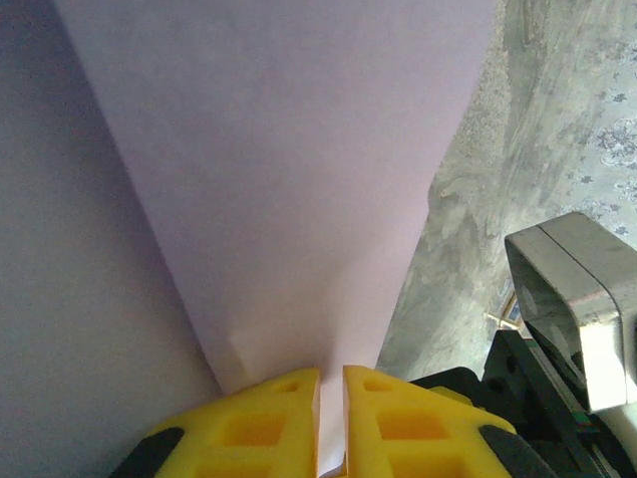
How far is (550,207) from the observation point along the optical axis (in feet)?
1.36

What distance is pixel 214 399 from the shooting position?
0.258 ft

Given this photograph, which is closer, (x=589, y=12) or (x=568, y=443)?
(x=568, y=443)

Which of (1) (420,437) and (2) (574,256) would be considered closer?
(1) (420,437)

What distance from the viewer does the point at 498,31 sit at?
128mm

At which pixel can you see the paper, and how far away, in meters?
[300, 179], 0.075 meters

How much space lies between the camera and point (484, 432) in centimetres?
6.0

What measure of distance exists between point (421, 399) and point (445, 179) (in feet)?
0.28

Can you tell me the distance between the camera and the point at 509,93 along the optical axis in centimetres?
16.2

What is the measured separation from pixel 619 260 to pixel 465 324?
183mm

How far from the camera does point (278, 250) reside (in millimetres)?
77

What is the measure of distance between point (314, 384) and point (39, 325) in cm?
4.9

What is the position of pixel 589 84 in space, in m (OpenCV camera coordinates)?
(0.236, -0.134, 0.336)

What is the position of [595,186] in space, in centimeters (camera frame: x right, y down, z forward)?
(39.7, -7.6, 55.4)

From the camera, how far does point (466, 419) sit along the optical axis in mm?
64

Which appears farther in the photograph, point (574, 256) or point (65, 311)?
point (574, 256)

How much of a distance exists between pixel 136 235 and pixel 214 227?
0.01 metres

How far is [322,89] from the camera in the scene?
7.1 cm
